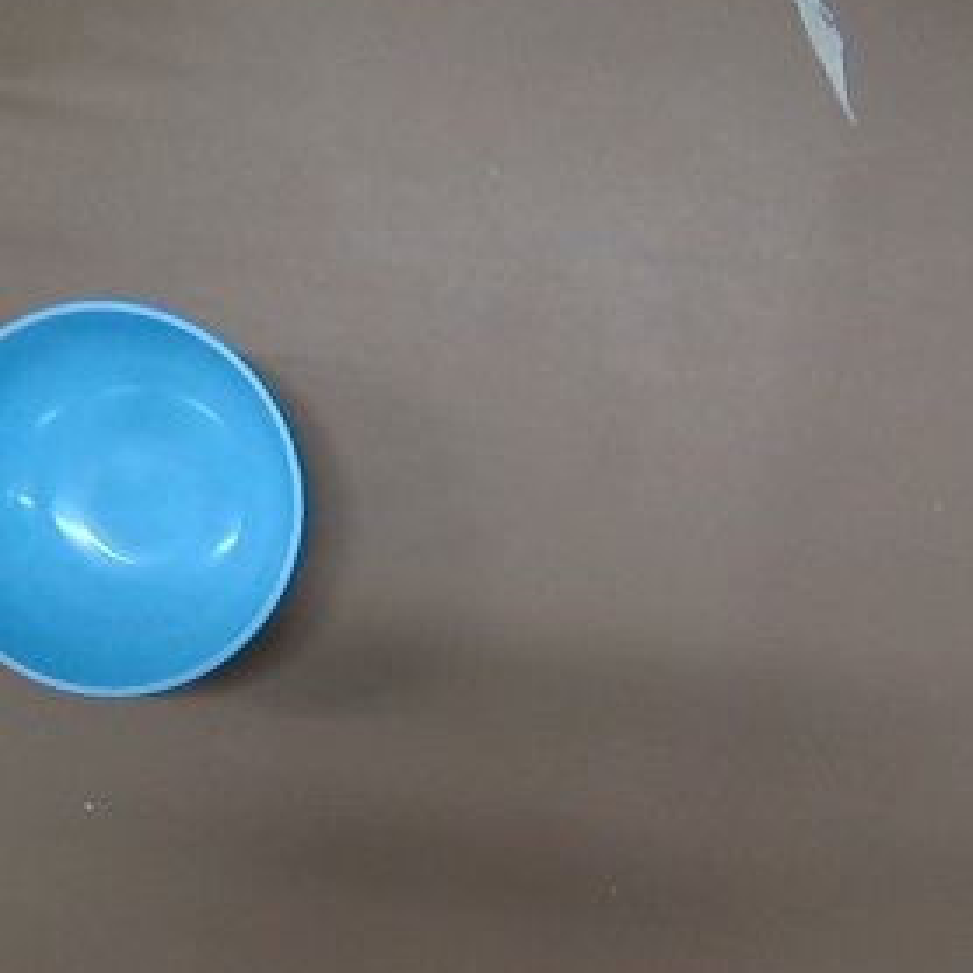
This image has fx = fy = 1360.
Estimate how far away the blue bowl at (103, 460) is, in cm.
47.2
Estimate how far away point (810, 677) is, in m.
0.518
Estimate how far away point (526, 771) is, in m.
0.523
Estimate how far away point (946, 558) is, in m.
0.513
